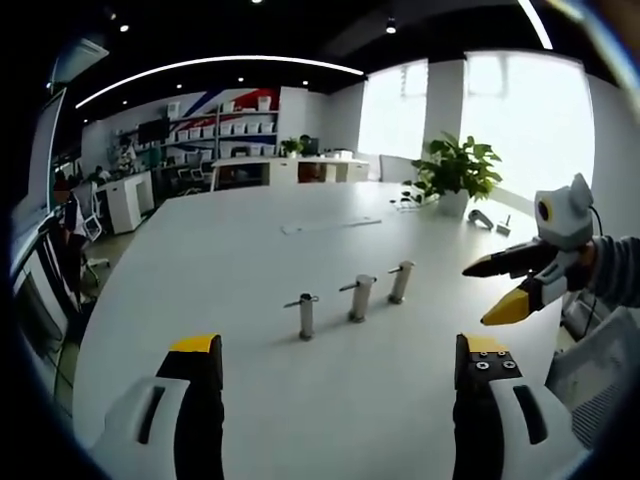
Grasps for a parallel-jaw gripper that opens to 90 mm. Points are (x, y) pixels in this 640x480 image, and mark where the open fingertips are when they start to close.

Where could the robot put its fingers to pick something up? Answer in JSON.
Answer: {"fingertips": [[383, 280], [416, 283]]}

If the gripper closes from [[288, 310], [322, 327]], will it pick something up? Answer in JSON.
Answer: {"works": true}

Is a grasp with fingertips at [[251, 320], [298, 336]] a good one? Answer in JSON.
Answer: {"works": false, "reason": "slips"}

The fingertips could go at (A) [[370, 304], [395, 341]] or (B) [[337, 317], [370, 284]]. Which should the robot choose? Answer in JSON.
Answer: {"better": "B", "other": "finger_hits_object"}

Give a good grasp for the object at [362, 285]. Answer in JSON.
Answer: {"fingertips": [[324, 301], [382, 292]]}

